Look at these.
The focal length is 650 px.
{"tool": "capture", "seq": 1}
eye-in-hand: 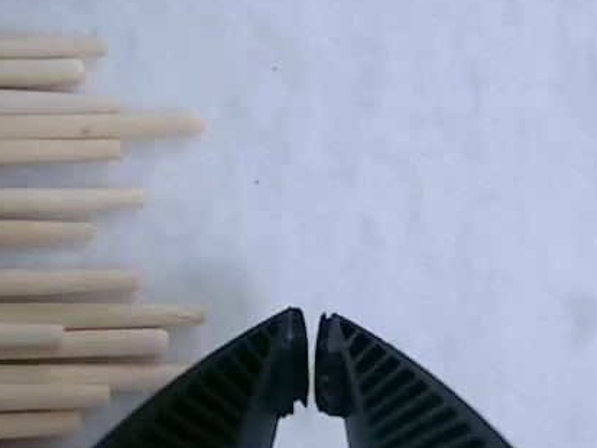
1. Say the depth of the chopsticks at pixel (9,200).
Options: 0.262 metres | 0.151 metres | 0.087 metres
0.151 metres
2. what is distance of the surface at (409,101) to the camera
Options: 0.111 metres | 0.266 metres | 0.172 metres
0.172 metres
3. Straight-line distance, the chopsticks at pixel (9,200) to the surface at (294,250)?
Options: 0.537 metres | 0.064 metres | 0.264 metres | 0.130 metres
0.064 metres
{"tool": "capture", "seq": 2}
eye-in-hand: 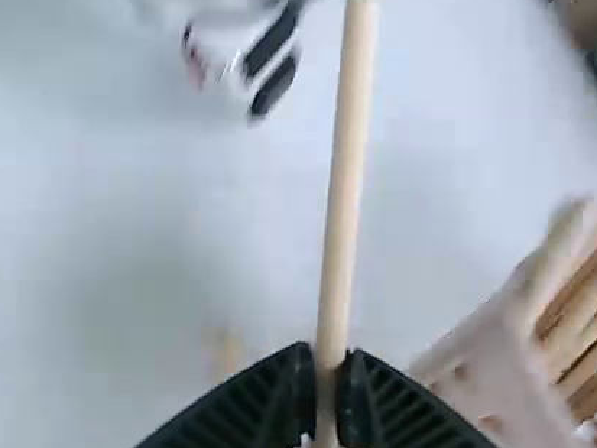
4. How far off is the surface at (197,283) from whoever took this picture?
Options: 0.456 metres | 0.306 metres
0.306 metres
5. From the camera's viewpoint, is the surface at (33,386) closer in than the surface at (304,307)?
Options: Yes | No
Yes
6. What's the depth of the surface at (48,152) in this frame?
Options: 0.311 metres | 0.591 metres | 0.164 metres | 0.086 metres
0.311 metres
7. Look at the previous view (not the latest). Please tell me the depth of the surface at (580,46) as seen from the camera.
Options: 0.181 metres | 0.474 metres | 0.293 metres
0.181 metres
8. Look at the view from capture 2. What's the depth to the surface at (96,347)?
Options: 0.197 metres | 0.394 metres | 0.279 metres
0.279 metres
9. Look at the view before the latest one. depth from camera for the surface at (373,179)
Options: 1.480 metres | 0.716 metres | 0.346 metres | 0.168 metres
0.168 metres
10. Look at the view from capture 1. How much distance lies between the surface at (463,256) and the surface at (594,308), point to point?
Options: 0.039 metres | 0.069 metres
0.039 metres
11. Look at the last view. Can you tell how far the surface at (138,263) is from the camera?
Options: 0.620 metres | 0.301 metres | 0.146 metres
0.301 metres
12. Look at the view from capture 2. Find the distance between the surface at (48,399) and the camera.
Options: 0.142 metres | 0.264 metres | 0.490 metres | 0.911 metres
0.264 metres
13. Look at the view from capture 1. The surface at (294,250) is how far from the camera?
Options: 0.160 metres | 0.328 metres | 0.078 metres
0.160 metres
